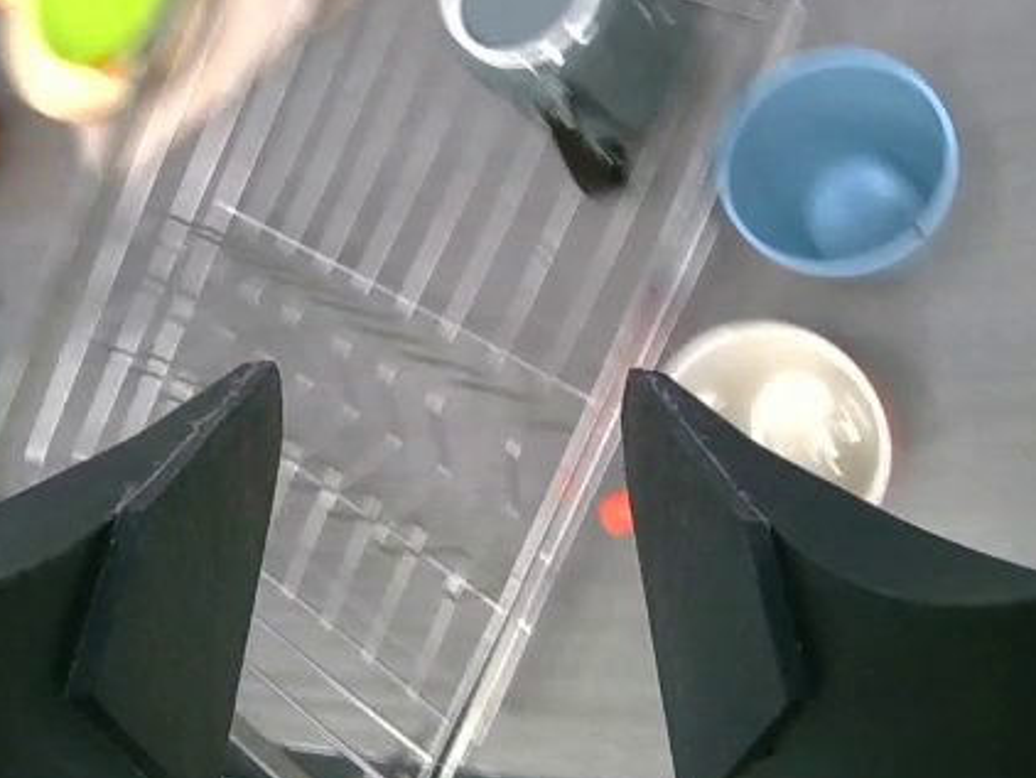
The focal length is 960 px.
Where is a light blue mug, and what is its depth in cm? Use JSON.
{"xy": [840, 143], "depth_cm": 40.4}
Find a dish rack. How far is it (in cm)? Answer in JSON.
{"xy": [376, 229], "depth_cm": 54.6}
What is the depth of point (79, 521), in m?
0.080
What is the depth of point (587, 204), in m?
0.484
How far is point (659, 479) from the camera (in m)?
0.115
